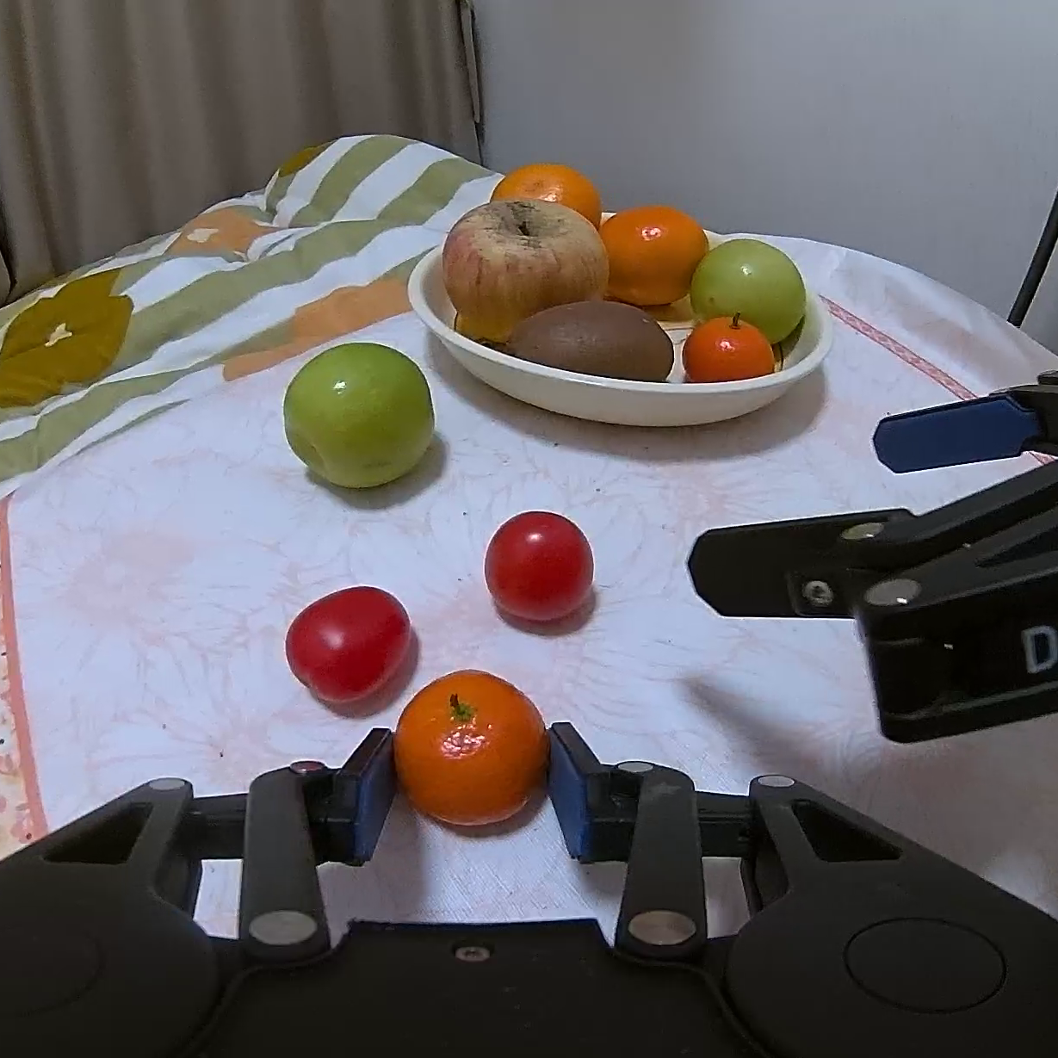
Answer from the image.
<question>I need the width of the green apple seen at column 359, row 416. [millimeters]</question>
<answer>51 mm</answer>
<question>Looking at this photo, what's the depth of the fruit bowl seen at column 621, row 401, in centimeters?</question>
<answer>21.5 cm</answer>
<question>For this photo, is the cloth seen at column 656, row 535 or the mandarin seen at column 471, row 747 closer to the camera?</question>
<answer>The mandarin</answer>
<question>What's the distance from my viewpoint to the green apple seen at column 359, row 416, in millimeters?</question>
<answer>201 mm</answer>
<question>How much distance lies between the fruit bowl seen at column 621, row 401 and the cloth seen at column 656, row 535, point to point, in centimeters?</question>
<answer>4.9 cm</answer>
